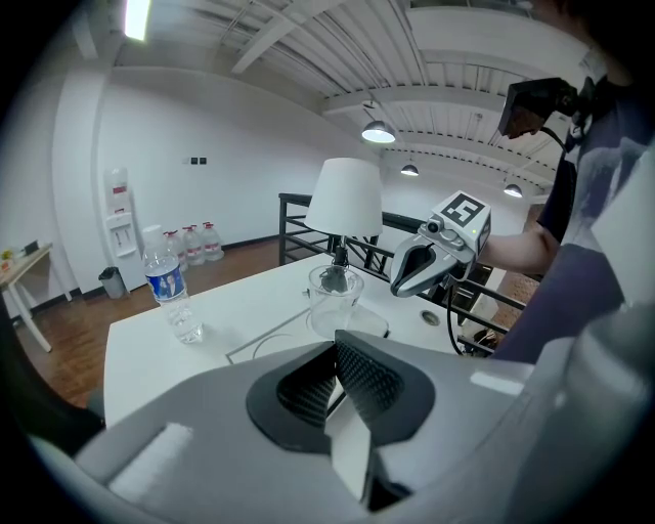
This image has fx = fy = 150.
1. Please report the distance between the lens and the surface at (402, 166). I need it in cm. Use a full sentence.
Relative to the camera, the surface at (402, 166) sits at a depth of 377.1 centimeters.
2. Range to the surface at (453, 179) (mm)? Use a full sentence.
Along the camera's viewing axis, the surface at (453, 179) is 3062 millimeters out.
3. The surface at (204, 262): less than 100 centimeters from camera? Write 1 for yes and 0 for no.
0
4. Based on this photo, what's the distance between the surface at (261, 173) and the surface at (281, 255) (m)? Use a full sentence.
The distance of the surface at (261, 173) from the surface at (281, 255) is about 1.542 meters.
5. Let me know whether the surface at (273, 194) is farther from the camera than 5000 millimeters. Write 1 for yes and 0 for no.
0
